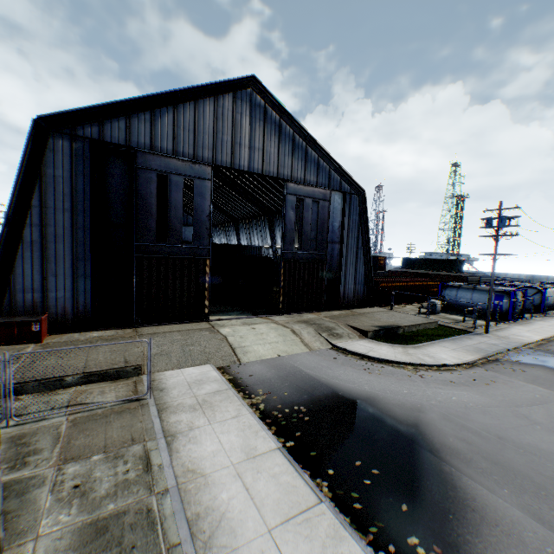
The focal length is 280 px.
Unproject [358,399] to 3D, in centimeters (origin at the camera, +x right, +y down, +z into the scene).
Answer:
(320, 478, 1082)

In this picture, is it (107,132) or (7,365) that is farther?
(107,132)

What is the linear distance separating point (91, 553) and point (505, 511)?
8450mm

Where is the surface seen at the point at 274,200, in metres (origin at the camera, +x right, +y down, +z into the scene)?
(-0.28, -9.95, 35.97)

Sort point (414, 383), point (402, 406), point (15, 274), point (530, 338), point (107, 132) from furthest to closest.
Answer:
point (530, 338), point (107, 132), point (15, 274), point (414, 383), point (402, 406)

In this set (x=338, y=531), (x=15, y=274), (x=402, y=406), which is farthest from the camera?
(x=15, y=274)

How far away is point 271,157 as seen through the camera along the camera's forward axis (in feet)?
67.7

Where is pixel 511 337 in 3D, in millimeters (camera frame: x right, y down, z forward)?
(17302, 4446, 20469)

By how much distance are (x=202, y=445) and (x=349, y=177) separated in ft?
75.9

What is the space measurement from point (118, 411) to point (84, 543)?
4.38 meters

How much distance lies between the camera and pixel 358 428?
29.5ft

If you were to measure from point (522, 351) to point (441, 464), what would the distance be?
1515 centimetres

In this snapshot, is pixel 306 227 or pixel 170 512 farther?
pixel 306 227

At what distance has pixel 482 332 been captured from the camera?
21.4m

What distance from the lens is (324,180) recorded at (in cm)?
2330

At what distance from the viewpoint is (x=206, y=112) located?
18.0m

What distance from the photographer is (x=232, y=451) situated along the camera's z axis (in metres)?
7.40

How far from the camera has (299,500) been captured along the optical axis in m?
6.00

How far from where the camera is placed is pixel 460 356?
15.8 metres

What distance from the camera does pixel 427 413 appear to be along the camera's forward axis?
10.1 m

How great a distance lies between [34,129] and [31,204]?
364 cm

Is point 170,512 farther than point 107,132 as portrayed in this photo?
No

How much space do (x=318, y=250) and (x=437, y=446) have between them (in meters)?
16.9
